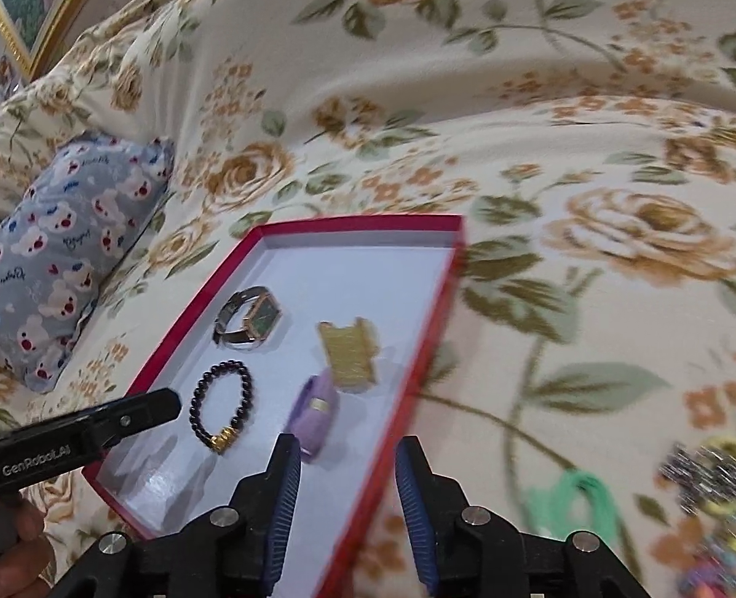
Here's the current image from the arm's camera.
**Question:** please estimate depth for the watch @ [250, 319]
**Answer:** 27.5 cm or so.

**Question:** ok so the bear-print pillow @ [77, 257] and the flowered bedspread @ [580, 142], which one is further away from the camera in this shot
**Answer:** The bear-print pillow is the farther one.

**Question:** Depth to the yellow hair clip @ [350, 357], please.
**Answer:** It's about 22.2 cm away.

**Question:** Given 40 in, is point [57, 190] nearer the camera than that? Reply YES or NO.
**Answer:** YES.

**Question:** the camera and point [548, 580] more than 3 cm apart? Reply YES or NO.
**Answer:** YES.

